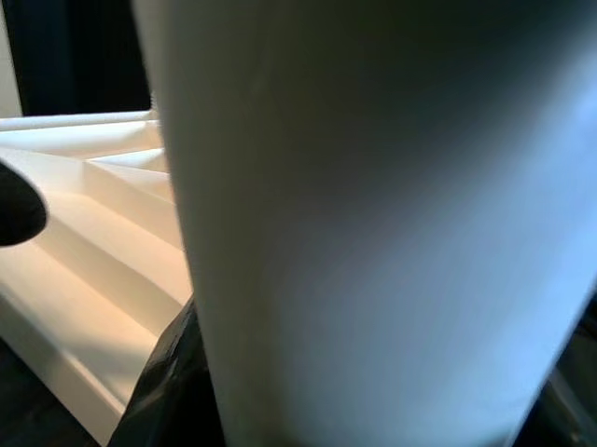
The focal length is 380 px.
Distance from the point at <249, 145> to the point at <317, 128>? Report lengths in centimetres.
0.9 cm
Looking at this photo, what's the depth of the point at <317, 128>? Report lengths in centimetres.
4.7 cm
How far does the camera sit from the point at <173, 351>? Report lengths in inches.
2.5 in
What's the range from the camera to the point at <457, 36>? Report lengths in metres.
0.041 m
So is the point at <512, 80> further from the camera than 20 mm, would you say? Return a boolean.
true
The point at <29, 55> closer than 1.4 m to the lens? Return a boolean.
true
